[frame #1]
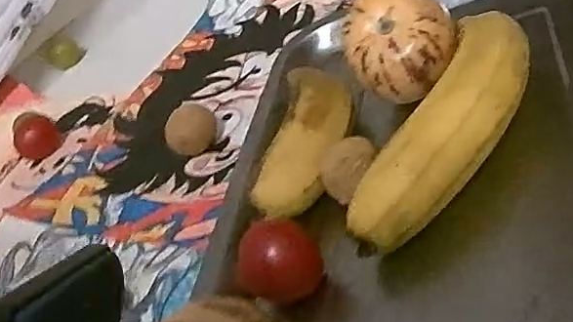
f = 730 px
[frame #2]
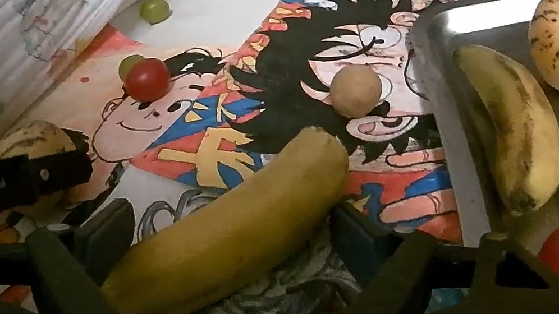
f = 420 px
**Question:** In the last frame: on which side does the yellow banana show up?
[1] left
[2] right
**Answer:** 2

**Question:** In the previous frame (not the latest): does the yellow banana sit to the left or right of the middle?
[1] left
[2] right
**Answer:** 2

